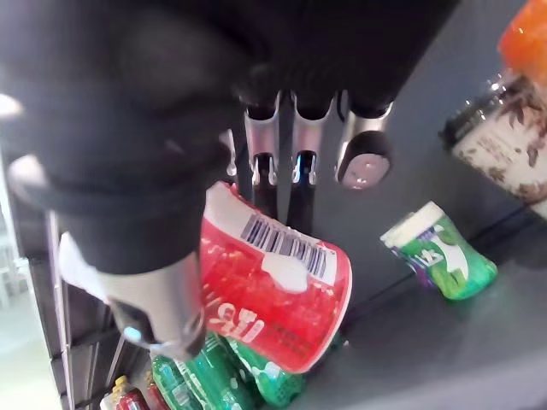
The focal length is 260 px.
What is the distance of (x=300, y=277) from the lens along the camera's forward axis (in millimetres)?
108

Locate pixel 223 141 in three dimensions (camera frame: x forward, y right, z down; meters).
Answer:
(0.061, -0.010, -0.017)

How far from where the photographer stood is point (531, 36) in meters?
0.157

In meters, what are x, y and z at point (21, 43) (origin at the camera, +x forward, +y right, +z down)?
(0.038, -0.037, -0.026)

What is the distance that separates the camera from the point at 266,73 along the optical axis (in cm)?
5.9

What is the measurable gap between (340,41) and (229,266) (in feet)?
0.266

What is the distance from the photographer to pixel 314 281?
0.358 feet

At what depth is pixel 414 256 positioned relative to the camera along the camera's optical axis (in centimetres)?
29.9

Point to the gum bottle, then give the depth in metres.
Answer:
(440, 251), 0.282 metres

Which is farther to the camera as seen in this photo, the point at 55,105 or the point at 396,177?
the point at 396,177

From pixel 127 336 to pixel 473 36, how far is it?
0.426 m

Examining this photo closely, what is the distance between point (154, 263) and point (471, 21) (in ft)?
1.363

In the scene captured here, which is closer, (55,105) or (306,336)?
(55,105)

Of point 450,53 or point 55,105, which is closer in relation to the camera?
point 55,105

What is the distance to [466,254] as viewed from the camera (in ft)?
0.905

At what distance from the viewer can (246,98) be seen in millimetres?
60

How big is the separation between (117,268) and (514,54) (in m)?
0.258

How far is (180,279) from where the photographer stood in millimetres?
72

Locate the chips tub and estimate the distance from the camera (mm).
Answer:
(273, 291), 105 mm
